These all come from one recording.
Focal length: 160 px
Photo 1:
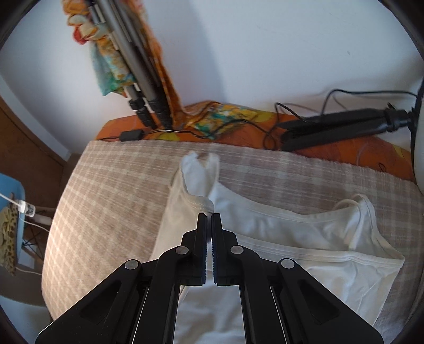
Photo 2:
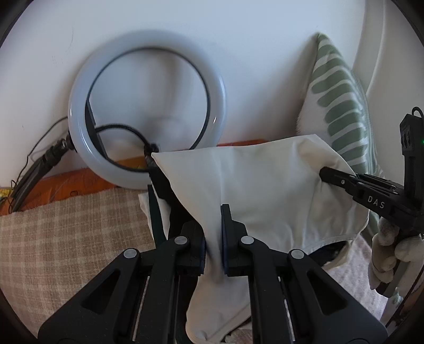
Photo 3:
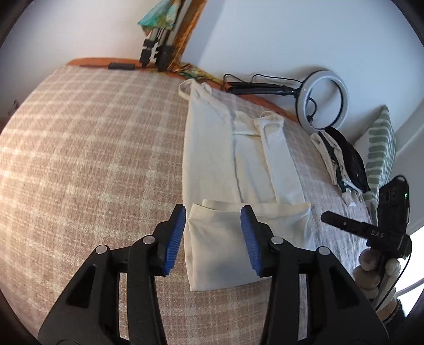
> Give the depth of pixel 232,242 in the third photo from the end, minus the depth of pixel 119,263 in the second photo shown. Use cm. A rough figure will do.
3
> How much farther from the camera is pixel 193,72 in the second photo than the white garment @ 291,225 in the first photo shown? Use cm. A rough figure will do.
9
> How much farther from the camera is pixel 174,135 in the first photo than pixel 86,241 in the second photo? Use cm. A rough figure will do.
11
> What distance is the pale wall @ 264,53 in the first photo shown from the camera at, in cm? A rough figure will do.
15
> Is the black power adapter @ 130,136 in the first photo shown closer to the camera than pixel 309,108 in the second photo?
Yes.
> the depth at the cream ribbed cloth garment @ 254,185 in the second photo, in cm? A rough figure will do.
17
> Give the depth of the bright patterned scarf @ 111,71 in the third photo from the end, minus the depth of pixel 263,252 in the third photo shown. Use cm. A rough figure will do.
9
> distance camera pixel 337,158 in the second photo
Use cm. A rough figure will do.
16
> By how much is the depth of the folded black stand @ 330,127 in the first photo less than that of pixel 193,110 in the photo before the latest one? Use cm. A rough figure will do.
14
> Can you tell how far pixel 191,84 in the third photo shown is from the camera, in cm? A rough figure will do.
30
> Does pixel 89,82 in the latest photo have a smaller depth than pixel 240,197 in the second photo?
No.
